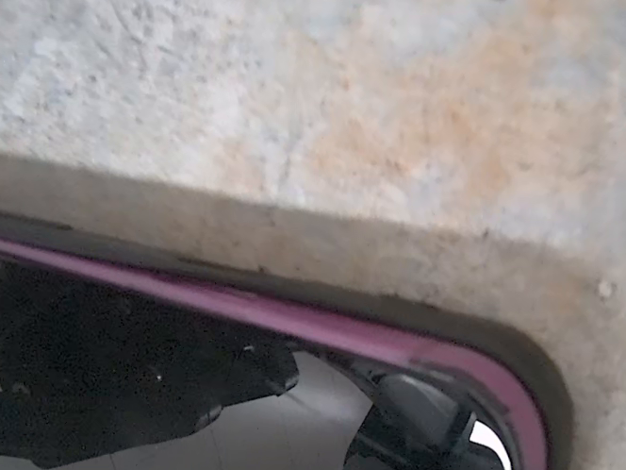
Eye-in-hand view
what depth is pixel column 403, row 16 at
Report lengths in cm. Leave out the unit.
8.8
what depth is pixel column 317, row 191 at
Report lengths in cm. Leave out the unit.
9.9
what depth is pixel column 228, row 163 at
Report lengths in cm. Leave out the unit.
10.8
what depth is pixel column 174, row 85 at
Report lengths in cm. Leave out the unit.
11.2
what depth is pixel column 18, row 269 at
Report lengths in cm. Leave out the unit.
12.6
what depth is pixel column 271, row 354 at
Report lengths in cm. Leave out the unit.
9.9
